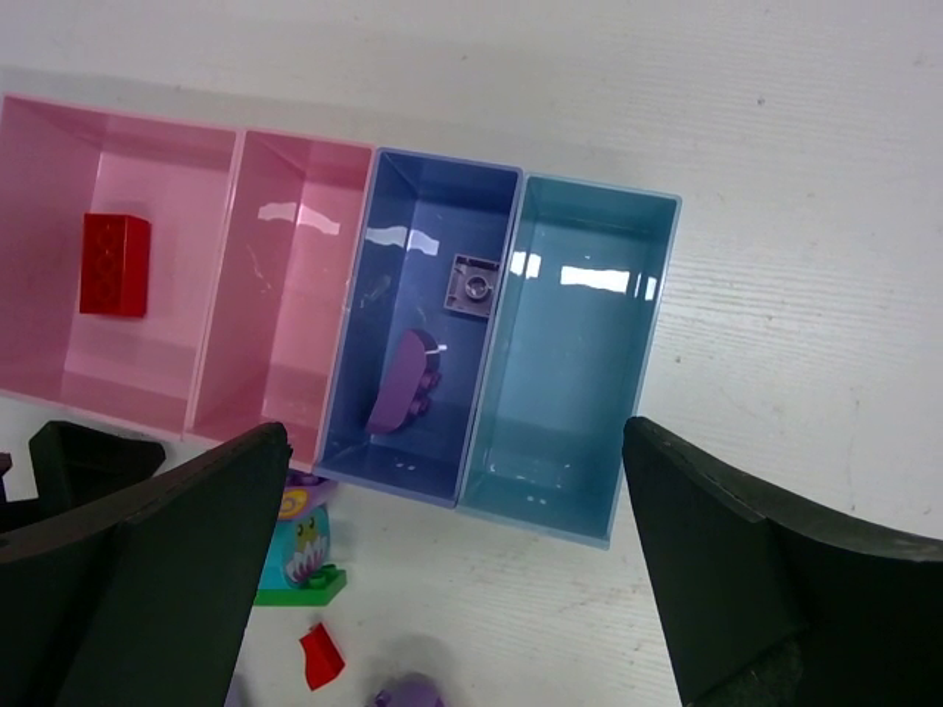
[request] Need the red brick's length. [m]
[reply] 0.065 meters
[request] Depth to the purple-blue bin at <386, 472>, please. [m]
[reply] 0.307 meters
[request] What is the depth value of the light blue bin at <573, 355>? [m]
[reply] 0.341 meters
